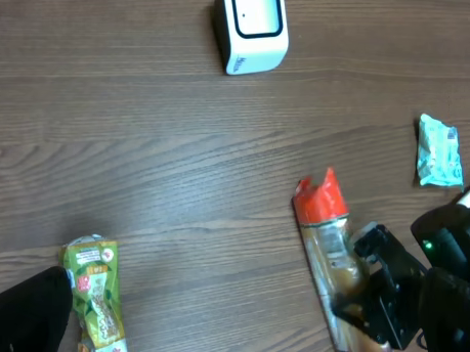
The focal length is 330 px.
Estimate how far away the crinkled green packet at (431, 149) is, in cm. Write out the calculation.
Actual span ≈ 7.0 cm
Endpoints: (417, 149), (457, 151)
Span in the image = √((457 - 417)² + (151 - 149)²) = 40 px
Distance from the camera = focal length · actual span / span in the image = 330 · 7.0 / 40 = 57.8 cm
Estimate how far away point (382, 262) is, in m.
0.387
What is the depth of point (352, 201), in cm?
52.2
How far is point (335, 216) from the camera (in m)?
0.451
